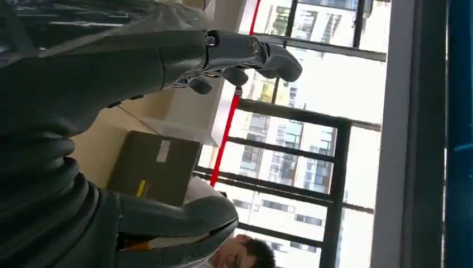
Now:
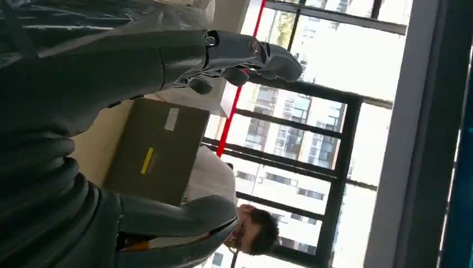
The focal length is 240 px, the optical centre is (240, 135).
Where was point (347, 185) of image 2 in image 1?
[344, 209]
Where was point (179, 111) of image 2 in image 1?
[171, 143]
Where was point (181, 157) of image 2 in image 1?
[173, 188]
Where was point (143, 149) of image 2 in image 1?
[135, 182]
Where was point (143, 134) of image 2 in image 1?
[135, 167]
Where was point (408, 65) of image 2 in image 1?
[392, 89]
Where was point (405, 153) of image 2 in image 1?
[398, 174]
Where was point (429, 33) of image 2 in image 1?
[408, 59]
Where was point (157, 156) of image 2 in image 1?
[149, 188]
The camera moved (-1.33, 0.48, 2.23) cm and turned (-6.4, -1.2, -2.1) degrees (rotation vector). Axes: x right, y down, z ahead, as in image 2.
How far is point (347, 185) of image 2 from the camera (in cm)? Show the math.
In image 1: (344, 209)
Lens distortion: small
With the camera's turn undone = (344, 209) rotated by (6.4, 1.2, 2.1) degrees = (345, 185)
Parallax in x = 345 - 347 = -2 px, too small to triangulate
Depth ≈ 271.5 cm
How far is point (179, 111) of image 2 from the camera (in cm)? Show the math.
In image 1: (171, 143)
Lens distortion: small
With the camera's turn undone = (171, 143) rotated by (6.4, 1.2, 2.1) degrees = (176, 114)
Parallax in x = 176 - 179 = -3 px, too small to triangulate
Depth ≈ 64.0 cm
